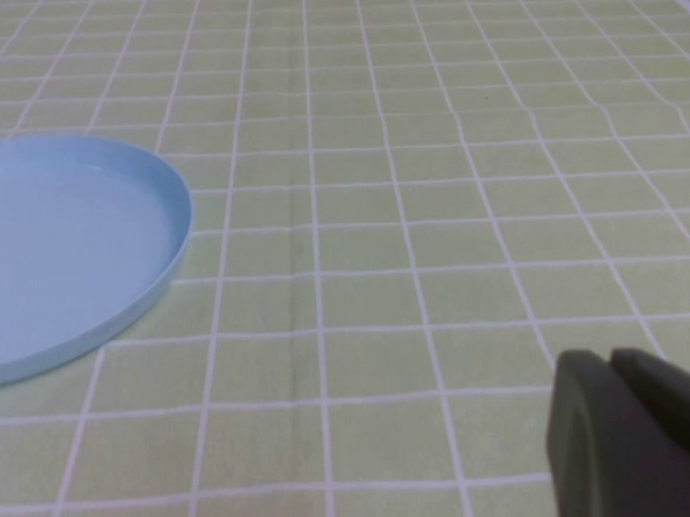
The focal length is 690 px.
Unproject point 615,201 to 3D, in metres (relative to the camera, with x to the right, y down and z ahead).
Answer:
(0.149, -0.031, 0.390)

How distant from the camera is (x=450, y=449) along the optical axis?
26.6cm

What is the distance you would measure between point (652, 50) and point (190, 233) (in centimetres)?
39.6

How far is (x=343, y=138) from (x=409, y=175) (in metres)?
0.058

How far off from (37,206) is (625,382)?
0.351 meters

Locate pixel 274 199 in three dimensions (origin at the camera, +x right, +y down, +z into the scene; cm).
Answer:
(-3.9, -3.3, 39.0)

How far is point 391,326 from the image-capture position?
315mm

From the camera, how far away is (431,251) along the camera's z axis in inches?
14.00

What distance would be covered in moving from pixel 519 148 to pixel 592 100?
86 mm

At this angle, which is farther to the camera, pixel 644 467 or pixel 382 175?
pixel 382 175

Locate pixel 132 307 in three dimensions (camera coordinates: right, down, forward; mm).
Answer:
(-93, 21, 305)

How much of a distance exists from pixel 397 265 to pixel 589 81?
24.9 centimetres

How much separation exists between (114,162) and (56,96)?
0.117 m

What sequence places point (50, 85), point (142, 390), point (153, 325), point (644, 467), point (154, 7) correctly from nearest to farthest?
point (644, 467), point (142, 390), point (153, 325), point (50, 85), point (154, 7)

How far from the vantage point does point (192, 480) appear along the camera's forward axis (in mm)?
254

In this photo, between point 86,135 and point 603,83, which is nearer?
point 86,135

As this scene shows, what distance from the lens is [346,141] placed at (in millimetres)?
438

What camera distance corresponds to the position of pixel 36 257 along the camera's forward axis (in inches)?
13.74

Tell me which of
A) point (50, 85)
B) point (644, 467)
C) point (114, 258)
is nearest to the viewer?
point (644, 467)

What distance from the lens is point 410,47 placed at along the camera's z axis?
1.788ft

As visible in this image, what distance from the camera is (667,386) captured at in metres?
0.100

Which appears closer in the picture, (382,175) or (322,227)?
(322,227)

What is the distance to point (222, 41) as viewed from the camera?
0.553m
